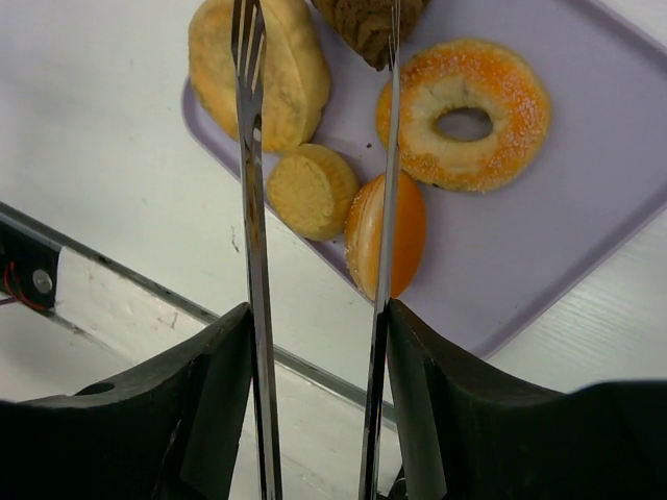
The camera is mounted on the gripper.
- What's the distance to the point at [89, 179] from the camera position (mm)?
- 402 mm.
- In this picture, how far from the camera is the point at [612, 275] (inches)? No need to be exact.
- 10 in.
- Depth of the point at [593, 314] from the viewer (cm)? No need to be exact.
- 25 cm.
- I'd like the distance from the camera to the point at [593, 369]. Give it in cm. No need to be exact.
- 26 cm.
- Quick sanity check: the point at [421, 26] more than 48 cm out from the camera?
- Nope.
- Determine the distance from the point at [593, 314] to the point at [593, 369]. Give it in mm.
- 37 mm.
